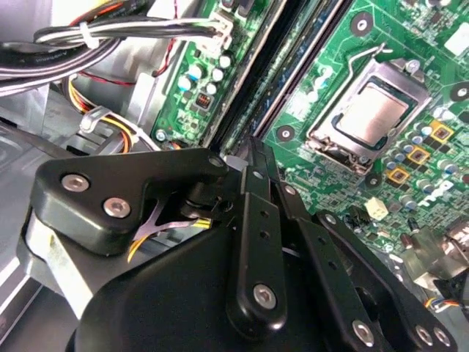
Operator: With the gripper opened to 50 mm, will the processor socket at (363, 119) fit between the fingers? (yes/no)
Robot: no
